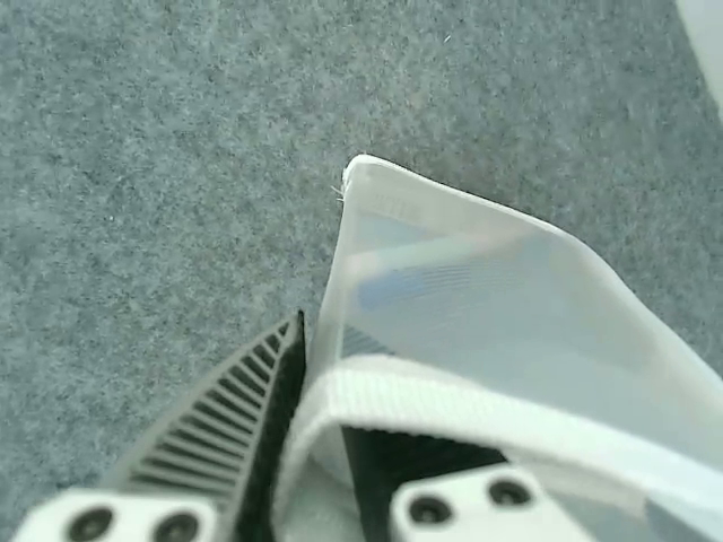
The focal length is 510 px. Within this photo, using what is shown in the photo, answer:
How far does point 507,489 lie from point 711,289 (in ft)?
1.22

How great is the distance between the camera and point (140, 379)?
0.25m

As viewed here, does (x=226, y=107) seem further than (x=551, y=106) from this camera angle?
No

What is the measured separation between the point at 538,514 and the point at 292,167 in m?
0.22

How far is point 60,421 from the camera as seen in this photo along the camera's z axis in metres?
0.24

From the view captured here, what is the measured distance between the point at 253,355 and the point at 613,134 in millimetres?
296

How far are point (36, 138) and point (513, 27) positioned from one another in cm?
25.1

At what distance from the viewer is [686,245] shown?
1.166 ft

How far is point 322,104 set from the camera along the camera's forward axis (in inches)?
10.33

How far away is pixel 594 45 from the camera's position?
0.31 meters

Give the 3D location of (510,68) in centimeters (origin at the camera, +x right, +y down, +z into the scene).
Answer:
(8.5, -11.7, 29.4)

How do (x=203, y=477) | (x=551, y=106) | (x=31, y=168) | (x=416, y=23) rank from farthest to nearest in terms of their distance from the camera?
(x=551, y=106), (x=416, y=23), (x=31, y=168), (x=203, y=477)

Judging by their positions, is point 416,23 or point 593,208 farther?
point 593,208

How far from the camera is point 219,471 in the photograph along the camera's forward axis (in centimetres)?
8.5

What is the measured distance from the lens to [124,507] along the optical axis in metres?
0.07

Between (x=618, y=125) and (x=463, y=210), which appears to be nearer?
(x=463, y=210)

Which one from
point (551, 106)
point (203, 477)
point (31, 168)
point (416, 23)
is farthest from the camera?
point (551, 106)

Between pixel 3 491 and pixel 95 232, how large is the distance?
0.424ft

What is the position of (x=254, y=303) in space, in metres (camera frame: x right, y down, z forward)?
(-0.055, 0.016, 0.264)

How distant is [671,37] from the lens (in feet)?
1.07

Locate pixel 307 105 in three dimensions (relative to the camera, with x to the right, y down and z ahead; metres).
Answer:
(-0.027, -0.085, 0.260)

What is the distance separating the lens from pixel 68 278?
0.771 ft

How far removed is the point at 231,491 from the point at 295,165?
0.20 m
